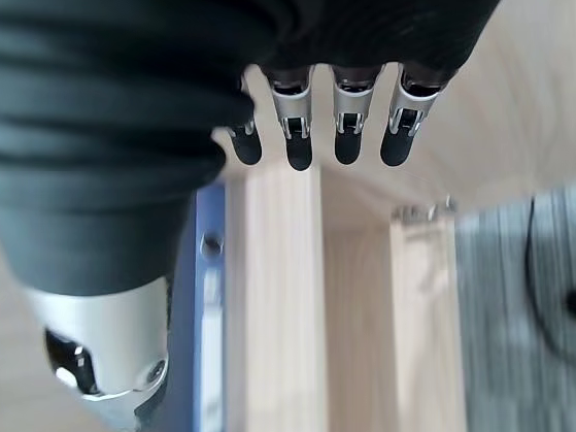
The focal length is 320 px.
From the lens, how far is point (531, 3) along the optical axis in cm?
16.1

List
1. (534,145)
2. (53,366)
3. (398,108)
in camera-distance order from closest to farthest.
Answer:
(53,366), (398,108), (534,145)

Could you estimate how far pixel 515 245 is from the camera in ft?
1.961

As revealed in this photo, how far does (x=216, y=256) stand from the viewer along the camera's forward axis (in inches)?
13.63

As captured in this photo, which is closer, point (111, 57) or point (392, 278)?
point (111, 57)

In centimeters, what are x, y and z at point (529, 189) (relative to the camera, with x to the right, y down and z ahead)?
(36.8, -4.0, 50.7)

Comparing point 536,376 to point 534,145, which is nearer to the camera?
point 534,145

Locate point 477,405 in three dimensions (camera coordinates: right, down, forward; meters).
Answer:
(0.357, 0.357, 0.598)

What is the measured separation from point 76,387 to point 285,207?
0.263m

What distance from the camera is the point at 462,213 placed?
2.021ft

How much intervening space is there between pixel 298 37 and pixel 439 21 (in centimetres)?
2.9

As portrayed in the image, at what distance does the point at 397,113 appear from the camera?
14.4 cm

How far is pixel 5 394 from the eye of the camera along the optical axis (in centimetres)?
37.2

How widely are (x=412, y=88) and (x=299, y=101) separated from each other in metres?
0.041

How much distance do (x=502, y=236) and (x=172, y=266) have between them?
2.271 ft

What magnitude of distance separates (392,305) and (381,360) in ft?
0.385

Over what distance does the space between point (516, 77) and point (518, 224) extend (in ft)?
1.571

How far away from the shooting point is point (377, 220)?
59.0 cm

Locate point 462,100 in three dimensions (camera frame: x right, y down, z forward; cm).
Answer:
(12.3, -8.1, 23.8)

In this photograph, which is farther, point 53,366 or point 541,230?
point 541,230

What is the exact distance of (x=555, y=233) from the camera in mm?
566

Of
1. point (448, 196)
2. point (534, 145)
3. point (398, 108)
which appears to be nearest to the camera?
point (398, 108)

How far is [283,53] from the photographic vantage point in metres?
0.076
